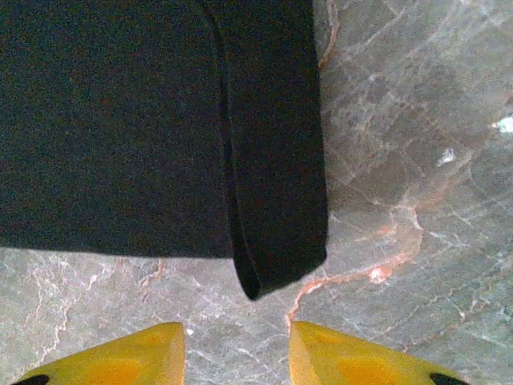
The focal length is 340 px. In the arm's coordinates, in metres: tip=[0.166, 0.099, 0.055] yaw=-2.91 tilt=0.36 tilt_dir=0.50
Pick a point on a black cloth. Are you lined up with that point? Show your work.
Black cloth: at (142, 127)
Spot straight below the gripper: (262, 279)
Gap right in the picture ≈ -0.050 m
Gap up in the picture ≈ 0.041 m
Picture right, in the arm's axes = (cos(yaw), sin(yaw)) = (cos(-2.91), sin(-2.91)) = (-0.973, -0.230)
Picture up, in the arm's axes = (-sin(yaw), cos(yaw)) = (0.230, -0.973)
Move = gap right * picture right + gap up * picture up = -0.050 * (-0.973, -0.230) + 0.041 * (0.230, -0.973) = (0.058, -0.028) m
Goal = tip + move = (0.166, 0.099) + (0.058, -0.028) = (0.224, 0.071) m
Length of the move = sqrt(0.058^2 + (-0.028)^2) = 0.064 m
Lined up (within 0.02 m)? 0.064 >= 0.02, so no
